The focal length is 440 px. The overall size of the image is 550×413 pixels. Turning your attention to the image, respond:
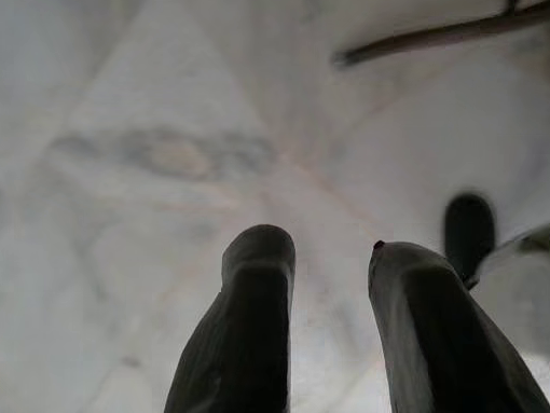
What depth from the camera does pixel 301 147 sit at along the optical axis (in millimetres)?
651

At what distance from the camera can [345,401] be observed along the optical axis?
657 mm

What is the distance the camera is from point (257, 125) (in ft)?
2.186

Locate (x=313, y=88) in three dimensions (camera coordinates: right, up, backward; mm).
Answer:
(57, 172, -643)

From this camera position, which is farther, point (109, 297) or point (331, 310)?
point (109, 297)

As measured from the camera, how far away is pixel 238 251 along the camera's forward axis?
92mm

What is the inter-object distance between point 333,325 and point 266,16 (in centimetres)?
47.4

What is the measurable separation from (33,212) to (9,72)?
0.280m

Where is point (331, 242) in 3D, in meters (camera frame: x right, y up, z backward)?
(0.084, -0.053, -0.648)

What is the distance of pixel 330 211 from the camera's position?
0.646m

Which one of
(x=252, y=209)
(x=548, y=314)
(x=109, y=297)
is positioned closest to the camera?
(x=548, y=314)

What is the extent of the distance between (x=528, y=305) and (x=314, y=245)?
0.400 meters

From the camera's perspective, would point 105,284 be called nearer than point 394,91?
No

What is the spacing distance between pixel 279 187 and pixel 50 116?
1.586 feet

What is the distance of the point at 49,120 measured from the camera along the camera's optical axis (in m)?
0.838

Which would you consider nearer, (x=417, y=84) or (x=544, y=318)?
(x=544, y=318)

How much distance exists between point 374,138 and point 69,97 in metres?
0.572

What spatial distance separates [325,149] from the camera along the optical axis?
643 millimetres

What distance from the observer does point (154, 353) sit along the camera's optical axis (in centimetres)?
73.3

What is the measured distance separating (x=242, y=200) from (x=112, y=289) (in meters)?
0.284

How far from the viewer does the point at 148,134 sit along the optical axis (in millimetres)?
734

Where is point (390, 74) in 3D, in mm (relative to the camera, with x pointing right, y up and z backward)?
(165, 187, -616)

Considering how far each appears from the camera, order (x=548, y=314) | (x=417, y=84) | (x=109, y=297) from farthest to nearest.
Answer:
(x=109, y=297) > (x=417, y=84) > (x=548, y=314)
